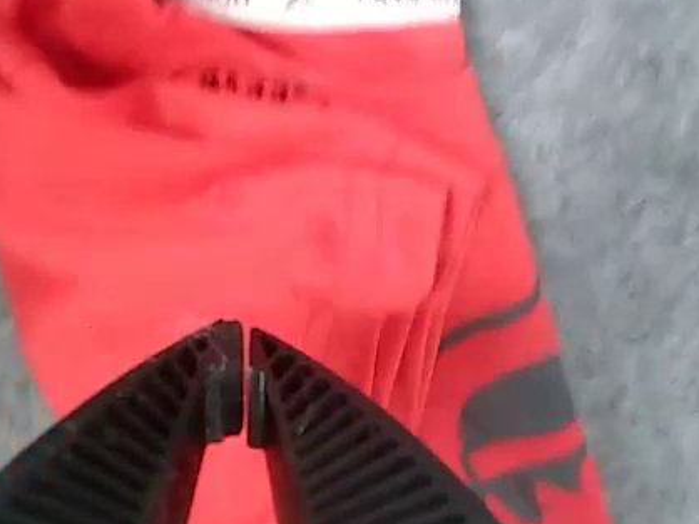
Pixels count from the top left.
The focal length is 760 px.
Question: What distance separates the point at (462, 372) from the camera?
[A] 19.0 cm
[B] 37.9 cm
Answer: A

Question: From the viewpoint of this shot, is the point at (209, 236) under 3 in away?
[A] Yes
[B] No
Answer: B

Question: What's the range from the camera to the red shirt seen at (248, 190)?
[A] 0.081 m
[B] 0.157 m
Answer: B

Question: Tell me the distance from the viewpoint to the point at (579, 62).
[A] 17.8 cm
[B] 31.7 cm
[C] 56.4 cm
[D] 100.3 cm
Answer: A

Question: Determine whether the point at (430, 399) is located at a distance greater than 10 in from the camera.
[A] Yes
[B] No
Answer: B

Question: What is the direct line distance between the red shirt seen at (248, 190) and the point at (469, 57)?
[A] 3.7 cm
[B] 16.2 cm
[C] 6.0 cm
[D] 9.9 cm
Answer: C

